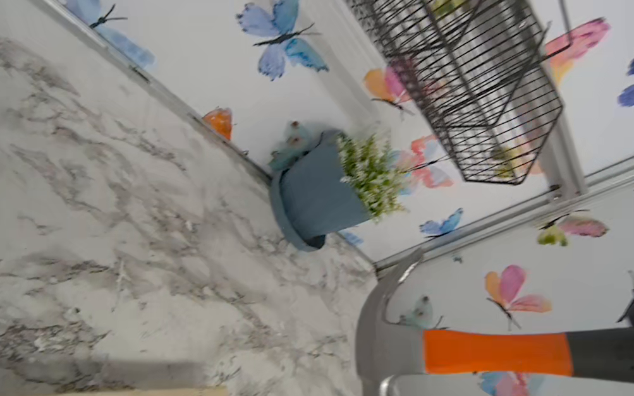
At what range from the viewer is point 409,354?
0.24 metres

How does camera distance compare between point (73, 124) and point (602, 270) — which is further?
point (602, 270)

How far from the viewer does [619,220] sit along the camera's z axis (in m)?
0.78

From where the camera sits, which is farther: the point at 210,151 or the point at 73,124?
the point at 210,151

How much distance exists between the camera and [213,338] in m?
0.44

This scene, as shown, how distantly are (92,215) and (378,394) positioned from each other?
0.932 feet

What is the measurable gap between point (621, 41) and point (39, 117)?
692mm

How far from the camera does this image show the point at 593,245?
0.79 m

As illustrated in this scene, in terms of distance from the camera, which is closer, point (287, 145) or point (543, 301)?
point (287, 145)

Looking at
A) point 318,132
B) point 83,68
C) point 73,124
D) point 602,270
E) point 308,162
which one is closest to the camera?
point 73,124

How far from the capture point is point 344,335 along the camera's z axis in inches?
27.16

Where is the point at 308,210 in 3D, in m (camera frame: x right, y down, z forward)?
(-0.016, 0.018, 0.619)

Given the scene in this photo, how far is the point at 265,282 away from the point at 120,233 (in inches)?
8.63

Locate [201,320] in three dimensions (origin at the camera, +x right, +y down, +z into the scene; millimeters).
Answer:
(-122, 120, 433)

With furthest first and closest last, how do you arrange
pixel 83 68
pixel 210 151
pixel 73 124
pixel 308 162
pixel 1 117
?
1. pixel 308 162
2. pixel 210 151
3. pixel 83 68
4. pixel 73 124
5. pixel 1 117

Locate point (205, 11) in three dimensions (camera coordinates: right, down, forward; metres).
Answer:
(-0.135, -0.209, 0.500)

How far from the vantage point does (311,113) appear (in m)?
0.64

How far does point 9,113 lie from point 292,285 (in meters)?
0.40

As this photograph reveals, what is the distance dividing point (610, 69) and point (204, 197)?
57.4cm

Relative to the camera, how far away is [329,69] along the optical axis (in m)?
0.59

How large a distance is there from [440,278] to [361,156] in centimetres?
39.6

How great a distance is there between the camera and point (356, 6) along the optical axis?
523 millimetres

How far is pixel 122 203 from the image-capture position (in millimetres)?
402
